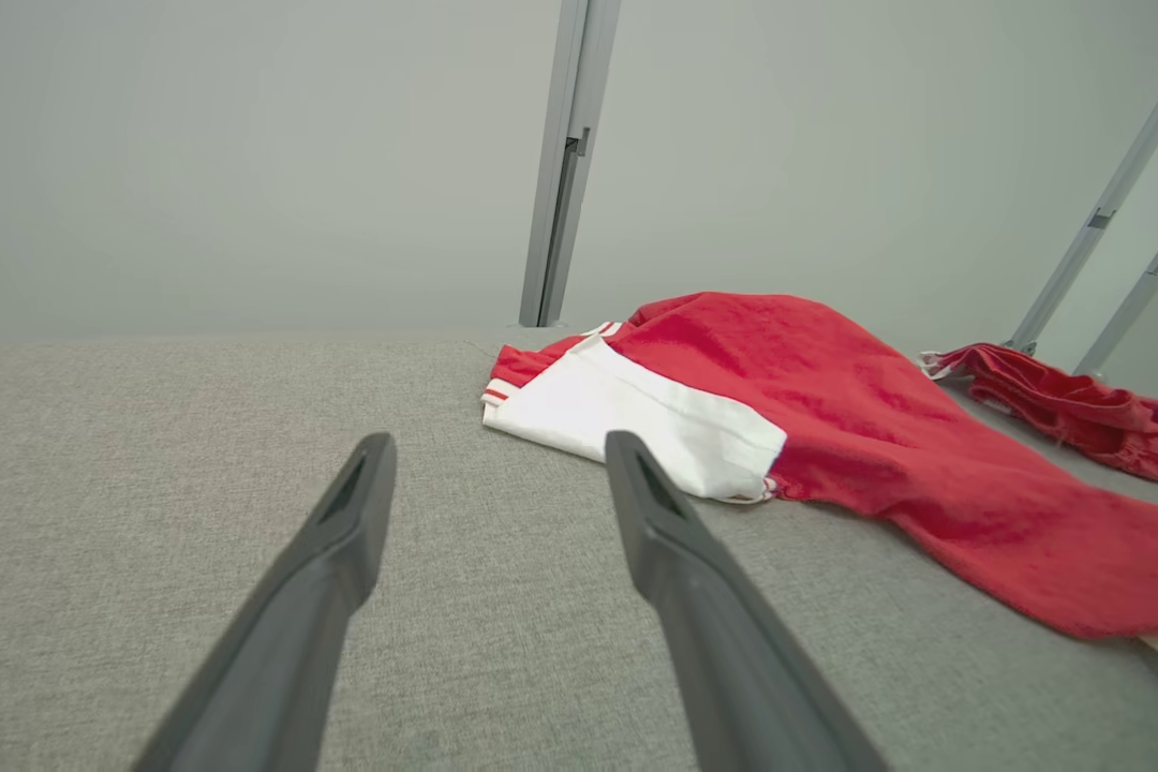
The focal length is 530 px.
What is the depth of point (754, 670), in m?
0.06
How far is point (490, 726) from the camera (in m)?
0.17
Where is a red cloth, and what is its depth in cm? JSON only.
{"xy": [1101, 427], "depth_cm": 34.2}
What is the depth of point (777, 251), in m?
0.80
